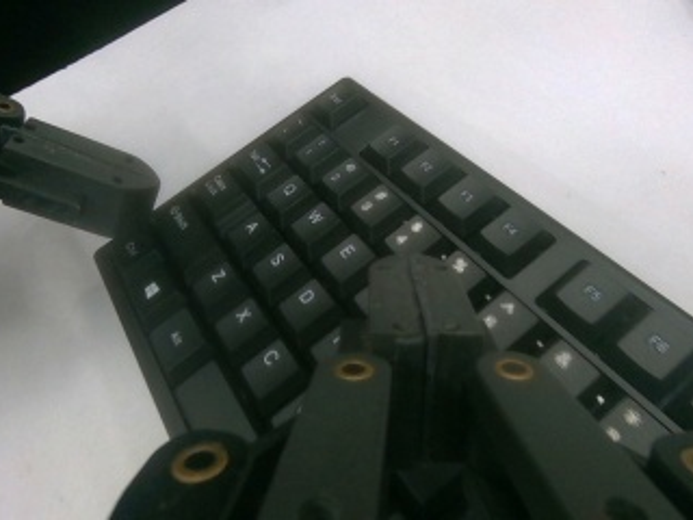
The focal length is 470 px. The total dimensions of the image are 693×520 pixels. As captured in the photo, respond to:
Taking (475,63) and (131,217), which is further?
(475,63)

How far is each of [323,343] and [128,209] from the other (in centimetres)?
7.6

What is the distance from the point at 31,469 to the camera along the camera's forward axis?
0.160 metres

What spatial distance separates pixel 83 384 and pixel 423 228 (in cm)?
13.4

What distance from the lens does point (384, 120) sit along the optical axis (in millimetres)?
182

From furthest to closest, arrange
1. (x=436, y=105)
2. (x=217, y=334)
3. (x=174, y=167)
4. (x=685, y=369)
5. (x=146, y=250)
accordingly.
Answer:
(x=174, y=167) > (x=436, y=105) > (x=146, y=250) > (x=217, y=334) > (x=685, y=369)

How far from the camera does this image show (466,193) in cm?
14.8

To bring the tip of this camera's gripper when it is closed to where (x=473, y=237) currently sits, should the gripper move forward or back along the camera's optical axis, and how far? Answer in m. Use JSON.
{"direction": "forward", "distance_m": 0.030}

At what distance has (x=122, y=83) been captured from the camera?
286mm

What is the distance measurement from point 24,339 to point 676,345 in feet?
0.733

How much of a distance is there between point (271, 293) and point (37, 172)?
3.03 inches

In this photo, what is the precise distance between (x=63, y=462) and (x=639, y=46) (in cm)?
27.5

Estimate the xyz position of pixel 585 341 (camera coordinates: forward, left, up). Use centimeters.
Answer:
(11.7, -6.1, -2.1)

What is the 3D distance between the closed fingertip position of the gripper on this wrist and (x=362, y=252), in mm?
38

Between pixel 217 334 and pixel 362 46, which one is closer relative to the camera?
pixel 217 334

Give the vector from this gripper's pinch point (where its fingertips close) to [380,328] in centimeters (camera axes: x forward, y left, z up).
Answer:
(-3.7, 0.8, -0.4)

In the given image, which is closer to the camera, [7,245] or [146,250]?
[146,250]

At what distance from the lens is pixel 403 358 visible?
73mm

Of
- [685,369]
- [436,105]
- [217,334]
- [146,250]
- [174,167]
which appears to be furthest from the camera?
[174,167]

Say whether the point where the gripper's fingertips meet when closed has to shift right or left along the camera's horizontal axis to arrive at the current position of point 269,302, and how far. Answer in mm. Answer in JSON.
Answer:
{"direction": "left", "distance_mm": 37}

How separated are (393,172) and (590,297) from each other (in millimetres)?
78

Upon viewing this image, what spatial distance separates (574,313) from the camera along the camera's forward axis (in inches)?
4.67

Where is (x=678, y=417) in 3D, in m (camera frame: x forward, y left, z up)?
(0.103, -0.075, -0.035)

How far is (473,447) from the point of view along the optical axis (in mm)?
71

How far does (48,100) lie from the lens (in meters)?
0.296

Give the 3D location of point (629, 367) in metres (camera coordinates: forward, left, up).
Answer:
(0.110, -0.068, -0.026)

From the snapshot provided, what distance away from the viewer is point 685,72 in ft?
0.601
